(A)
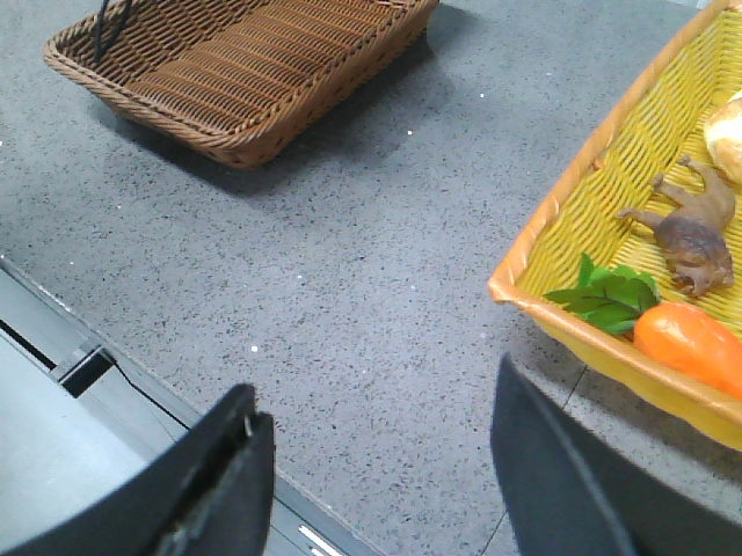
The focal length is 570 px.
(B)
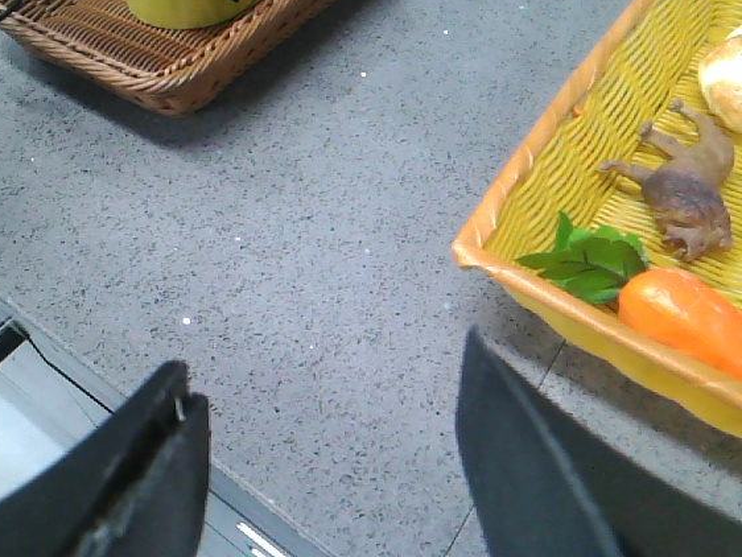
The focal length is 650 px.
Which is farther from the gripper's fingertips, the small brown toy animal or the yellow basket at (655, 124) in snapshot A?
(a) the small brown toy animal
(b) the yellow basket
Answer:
(b) the yellow basket
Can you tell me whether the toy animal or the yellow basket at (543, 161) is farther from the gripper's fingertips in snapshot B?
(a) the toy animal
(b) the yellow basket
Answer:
(a) the toy animal
